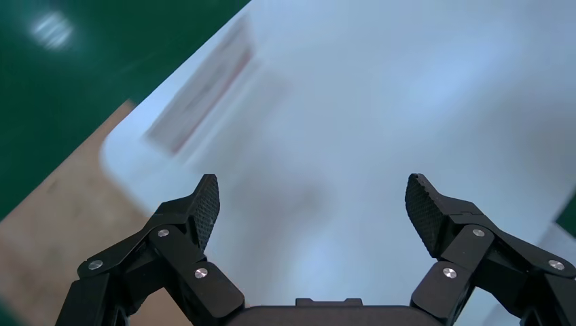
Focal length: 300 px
How far off is pixel (386, 221) from whoever took this picture? 41.0 centimetres.
Is pixel (280, 66) out past 90 centimetres from the camera? No.
How far away from the viewer does pixel (265, 20) sit? 44.8 centimetres.
If I'm looking through this camera, how far away is pixel (276, 111)? 42.2 centimetres.
